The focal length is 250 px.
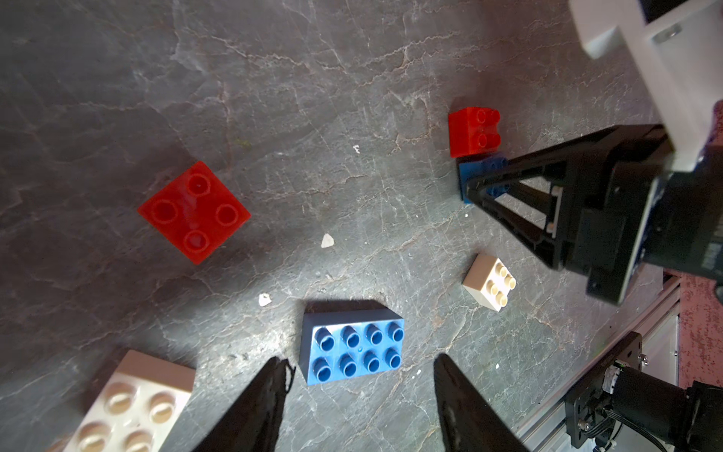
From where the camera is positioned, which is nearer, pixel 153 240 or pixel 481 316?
pixel 153 240

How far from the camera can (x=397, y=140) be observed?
180 millimetres

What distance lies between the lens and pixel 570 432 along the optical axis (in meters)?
0.319

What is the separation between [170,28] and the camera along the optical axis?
119 millimetres

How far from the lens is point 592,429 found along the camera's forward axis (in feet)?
1.034

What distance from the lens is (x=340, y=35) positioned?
0.514 feet

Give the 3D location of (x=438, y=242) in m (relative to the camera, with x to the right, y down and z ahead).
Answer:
(0.064, 0.013, 0.205)

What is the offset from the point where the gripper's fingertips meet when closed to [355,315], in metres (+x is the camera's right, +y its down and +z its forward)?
(-0.003, 0.004, 0.069)

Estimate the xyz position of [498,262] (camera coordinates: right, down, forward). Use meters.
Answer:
(0.117, 0.029, 0.212)

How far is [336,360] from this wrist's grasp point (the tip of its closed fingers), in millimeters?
60

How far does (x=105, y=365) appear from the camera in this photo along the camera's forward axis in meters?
0.116

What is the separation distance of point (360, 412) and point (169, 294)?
144mm

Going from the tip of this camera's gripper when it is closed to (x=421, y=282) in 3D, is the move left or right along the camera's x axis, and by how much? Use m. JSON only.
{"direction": "right", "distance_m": 0.049}

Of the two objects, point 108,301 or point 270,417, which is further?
point 108,301

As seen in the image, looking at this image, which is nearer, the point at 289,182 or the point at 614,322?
the point at 289,182

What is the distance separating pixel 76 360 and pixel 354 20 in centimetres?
22.0

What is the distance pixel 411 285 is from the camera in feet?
0.640

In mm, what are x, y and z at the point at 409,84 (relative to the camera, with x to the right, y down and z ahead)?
(36, -94, 182)

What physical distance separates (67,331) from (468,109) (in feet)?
0.832

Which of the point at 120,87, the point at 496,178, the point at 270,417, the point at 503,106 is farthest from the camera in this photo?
the point at 503,106

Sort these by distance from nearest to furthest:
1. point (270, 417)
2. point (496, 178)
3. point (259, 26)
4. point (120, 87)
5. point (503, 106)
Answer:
point (270, 417) → point (120, 87) → point (259, 26) → point (496, 178) → point (503, 106)

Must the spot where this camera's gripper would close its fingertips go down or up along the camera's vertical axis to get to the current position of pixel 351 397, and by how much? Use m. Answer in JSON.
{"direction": "down", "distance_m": 0.062}

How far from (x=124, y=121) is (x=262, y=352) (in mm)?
128

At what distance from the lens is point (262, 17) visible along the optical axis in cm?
13.6

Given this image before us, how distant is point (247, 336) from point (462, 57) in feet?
0.797

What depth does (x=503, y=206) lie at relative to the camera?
0.589 ft

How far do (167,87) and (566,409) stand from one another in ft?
1.595
